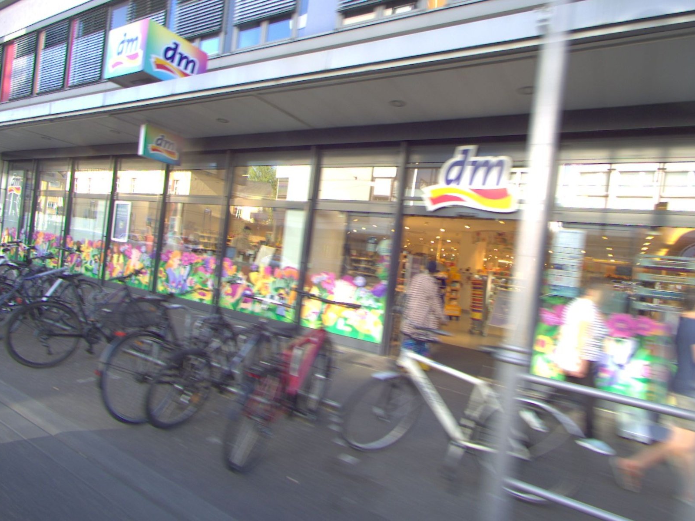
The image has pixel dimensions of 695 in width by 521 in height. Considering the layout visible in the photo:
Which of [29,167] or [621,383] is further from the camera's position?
[29,167]

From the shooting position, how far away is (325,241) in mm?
7822

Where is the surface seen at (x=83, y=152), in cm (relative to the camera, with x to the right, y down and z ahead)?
(-677, -267, 1141)

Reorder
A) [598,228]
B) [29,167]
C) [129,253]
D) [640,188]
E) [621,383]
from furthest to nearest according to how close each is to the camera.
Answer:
[29,167], [129,253], [640,188], [598,228], [621,383]

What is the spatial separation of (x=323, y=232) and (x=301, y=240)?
43 cm

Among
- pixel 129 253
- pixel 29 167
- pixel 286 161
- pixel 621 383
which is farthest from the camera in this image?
pixel 29 167

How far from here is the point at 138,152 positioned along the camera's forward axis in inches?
396

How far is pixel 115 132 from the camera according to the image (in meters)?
9.33

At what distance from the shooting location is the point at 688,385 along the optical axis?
2918 mm

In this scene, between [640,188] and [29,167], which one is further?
[29,167]

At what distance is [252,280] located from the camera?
319 inches

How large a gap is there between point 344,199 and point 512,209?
3.50m

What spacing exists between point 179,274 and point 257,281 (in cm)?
230

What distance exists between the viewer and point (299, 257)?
766 cm

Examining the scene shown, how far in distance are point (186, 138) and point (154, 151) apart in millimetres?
1051

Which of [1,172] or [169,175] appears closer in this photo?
[169,175]

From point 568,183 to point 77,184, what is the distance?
15223 mm

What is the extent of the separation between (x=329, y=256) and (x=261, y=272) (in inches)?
50.9

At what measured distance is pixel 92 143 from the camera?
1098 centimetres

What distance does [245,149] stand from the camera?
27.4 ft

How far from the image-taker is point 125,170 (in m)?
10.7

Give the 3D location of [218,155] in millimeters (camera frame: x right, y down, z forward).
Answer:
(-2590, -2035, 8818)

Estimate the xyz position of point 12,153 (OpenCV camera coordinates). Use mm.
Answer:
(-10311, -3174, 13792)
